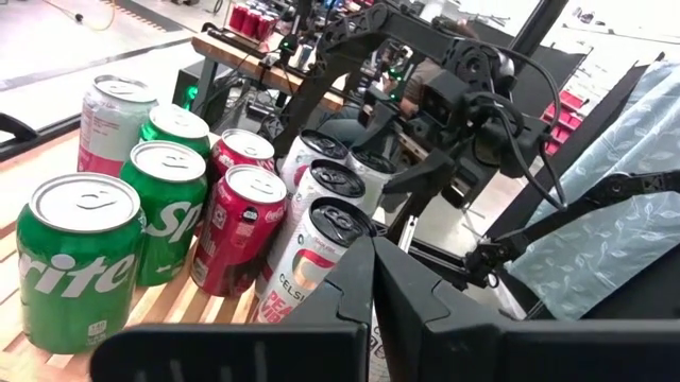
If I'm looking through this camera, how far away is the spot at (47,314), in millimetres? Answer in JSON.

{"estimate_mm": 213}

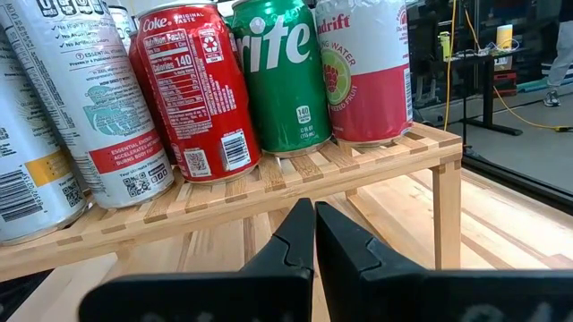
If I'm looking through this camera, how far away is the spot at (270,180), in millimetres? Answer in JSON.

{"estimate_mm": 208}

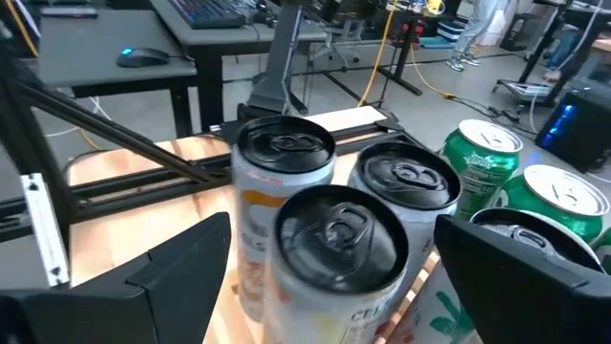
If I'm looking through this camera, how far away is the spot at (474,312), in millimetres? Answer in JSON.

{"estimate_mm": 86}

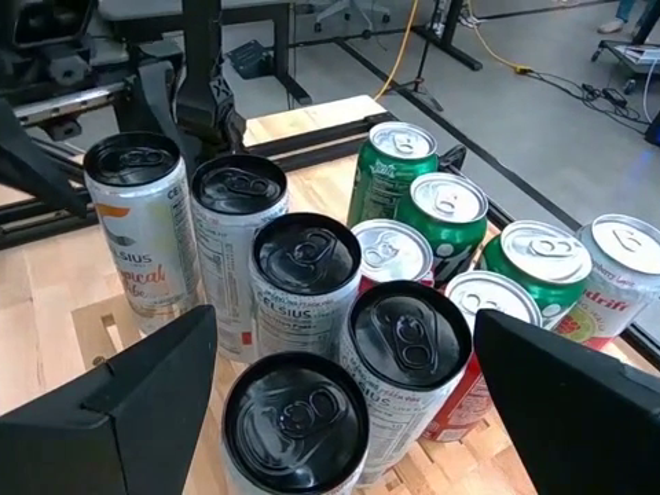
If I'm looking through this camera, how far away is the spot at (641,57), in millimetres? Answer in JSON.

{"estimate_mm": 3250}

